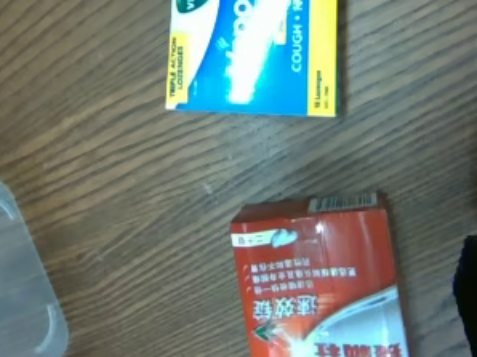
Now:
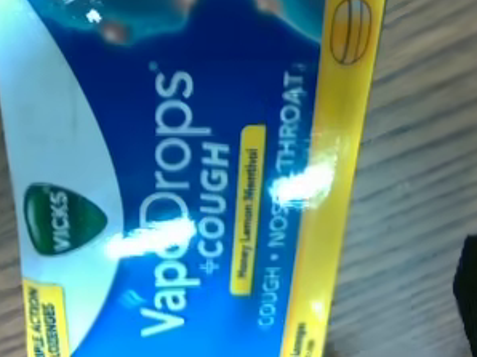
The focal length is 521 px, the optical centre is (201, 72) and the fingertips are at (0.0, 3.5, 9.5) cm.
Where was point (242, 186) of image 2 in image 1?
out of view
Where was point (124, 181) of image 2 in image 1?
out of view
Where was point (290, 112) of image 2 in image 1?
out of view
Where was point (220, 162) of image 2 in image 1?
out of view
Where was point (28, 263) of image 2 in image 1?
[173, 20]
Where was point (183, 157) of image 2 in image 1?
out of view
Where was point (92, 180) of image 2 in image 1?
out of view
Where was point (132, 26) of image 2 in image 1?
out of view
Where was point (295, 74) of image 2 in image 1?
out of view
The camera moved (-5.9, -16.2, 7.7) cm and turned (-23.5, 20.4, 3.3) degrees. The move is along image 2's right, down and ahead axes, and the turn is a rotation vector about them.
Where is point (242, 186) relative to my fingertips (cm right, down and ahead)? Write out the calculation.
Match in image 1: out of view, so can't triangulate
Depth by eye ≈ 11.8 cm
Right of the camera = (x - centre x) · depth / focal length = (242 - 201) · 11.8 / 521 = 0.9 cm
Down from the camera = (y - centre y) · depth / focal length = (186 - 72) · 11.8 / 521 = 2.6 cm
Offset = (right, down, depth) - fingertips = (0.9, 2.6, 11.8) - (0.0, 3.5, 9.5) = (0.9, -0.9, 2.3) cm
Between the fingers? no
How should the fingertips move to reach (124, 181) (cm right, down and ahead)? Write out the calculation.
Match in image 1: out of view, so can't triangulate
Depth by eye ≈ 11.6 cm
Right of the camera = (x - centre x) · depth / focal length = (124 - 201) · 11.6 / 521 = -1.7 cm
Down from the camera = (y - centre y) · depth / focal length = (181 - 72) · 11.6 / 521 = 2.4 cm
Offset = (right, down, depth) - fingertips = (-1.7, 2.4, 11.6) - (0.0, 3.5, 9.5) = (-1.7, -1.1, 2.1) cm
Between the fingers? no
